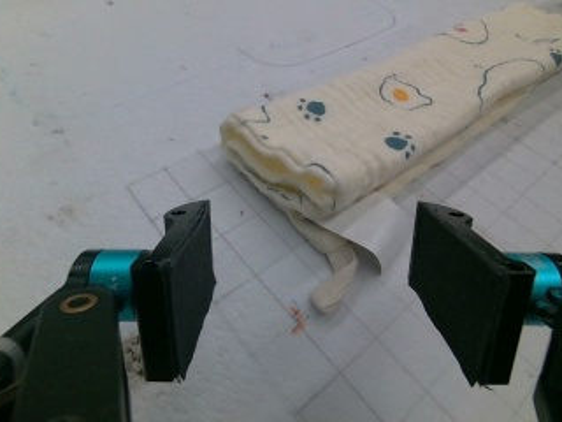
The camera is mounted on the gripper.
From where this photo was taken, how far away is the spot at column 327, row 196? roughly 14.8 cm
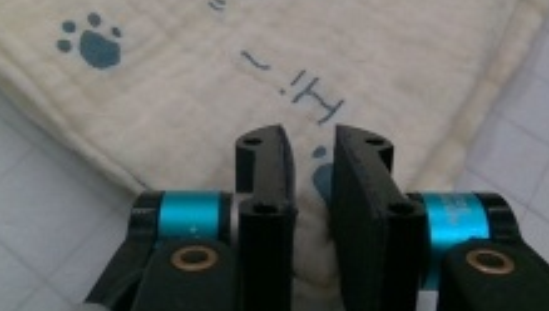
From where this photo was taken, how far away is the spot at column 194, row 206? roughly 8.0 cm
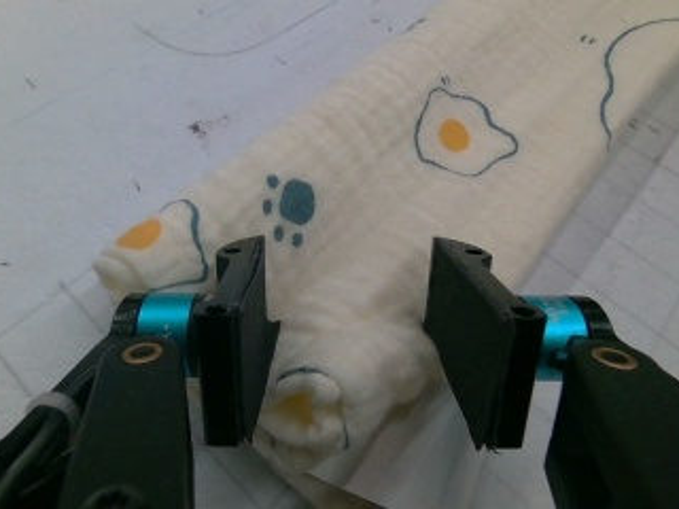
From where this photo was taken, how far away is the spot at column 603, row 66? roughly 17.2 cm
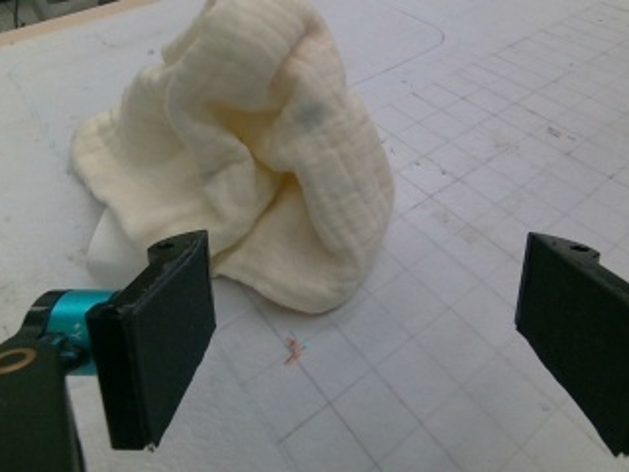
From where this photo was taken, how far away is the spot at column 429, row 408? roughly 13.9 cm
